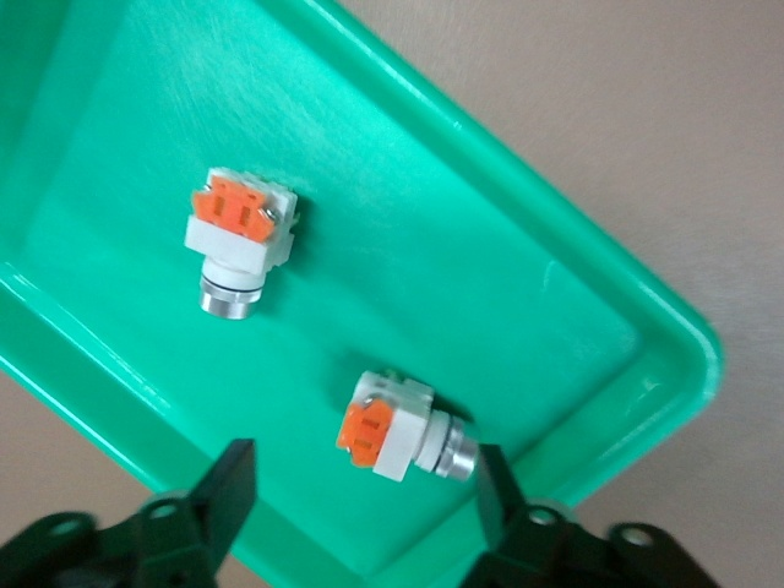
**How far is the green tray near (442,266) laterally from where the fingertips are?**
right by 31 mm

**How much reach is still needed along the approach axis to get level with the green tray near (442,266)?**
57 mm

